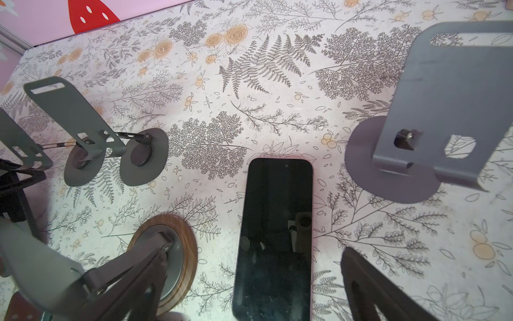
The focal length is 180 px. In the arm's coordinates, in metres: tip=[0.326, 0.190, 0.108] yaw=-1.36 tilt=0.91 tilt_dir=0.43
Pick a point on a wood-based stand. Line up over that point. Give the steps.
Wood-based stand: at (187, 250)
Going straight down, the gripper lands at: (276, 249)
Error right in the picture ≈ -0.095 m
Error up in the picture ≈ -0.001 m
Picture right, in the arm's axes = (cos(yaw), sin(yaw)) = (cos(-1.36), sin(-1.36)) = (0.209, -0.978)
Picture up, in the arm's axes = (-sin(yaw), cos(yaw)) = (0.978, 0.209)
Move = error right × picture right + error up × picture up = -0.095 × (0.209, -0.978) + (-0.001) × (0.978, 0.209) = (-0.021, 0.093) m
Goal = tip + move = (0.326, 0.190) + (-0.021, 0.093) = (0.305, 0.283) m
Distance to move = √((-0.021)² + 0.093²) = 0.095 m
Lined up already (within 0.02 m)? 0.095 ≥ 0.02, so no
